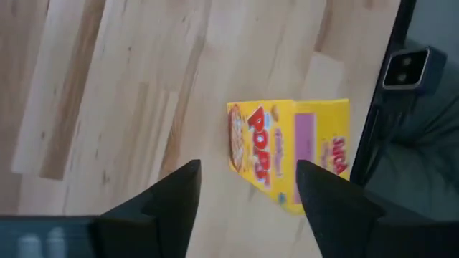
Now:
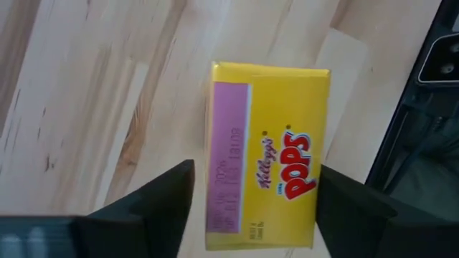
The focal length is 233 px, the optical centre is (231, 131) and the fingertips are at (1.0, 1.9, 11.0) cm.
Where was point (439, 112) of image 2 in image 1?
[399, 108]
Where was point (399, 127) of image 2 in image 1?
[374, 121]
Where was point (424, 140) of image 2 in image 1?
[392, 130]
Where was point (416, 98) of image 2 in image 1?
[383, 99]
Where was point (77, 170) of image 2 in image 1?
[127, 181]
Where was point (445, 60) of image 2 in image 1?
[400, 70]
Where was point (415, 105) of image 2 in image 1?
[383, 104]
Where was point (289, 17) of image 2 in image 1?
[282, 47]
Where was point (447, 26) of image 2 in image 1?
[400, 42]
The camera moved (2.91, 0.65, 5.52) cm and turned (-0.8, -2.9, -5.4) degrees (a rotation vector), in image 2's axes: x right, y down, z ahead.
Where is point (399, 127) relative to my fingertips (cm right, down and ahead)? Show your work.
Same point in image 1: (374, 121)
Lens distortion: small
Without the rotation = (374, 121) rotated by (0.8, 2.9, 5.4) degrees = (391, 132)
Disparity in x = 391 − 399 = -8 px, too small to triangulate
Depth ≈ 21.9 cm
Right of the camera ≈ 16.1 cm
Down from the camera ≈ -0.4 cm
Offset = (right, down, depth) − fingertips = (16.1, -0.4, 21.9) − (1.0, 1.9, 11.0) = (15.1, -2.3, 10.9) cm
Would the fingertips close on that exact spot? no
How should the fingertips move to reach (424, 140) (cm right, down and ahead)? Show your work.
Same point in image 1: (392, 130)
Lens distortion: small
Without the rotation = (392, 130) rotated by (0.8, 2.9, 5.4) degrees = (410, 143)
Disparity in x = 410 − 424 = -14 px
Pixels from centre = 410 − 231 = 179 px
Depth = (focal length × move right − pixels from centre × move ahead) ÷ disparity = (233 × 2.91 − 179 × 5.52) ÷ (-14) = (678.03 − 988.08) ÷ (-14) = -310.05 ÷ (-14) = 22.1 cm
Right of the camera ≈ 18.6 cm
Down from the camera ≈ 0.9 cm
Offset = (right, down, depth) − fingertips = (18.6, 0.9, 22.1) − (1.0, 1.9, 11.0) = (17.6, -1.0, 11.1) cm
Would the fingertips close on that exact spot? no
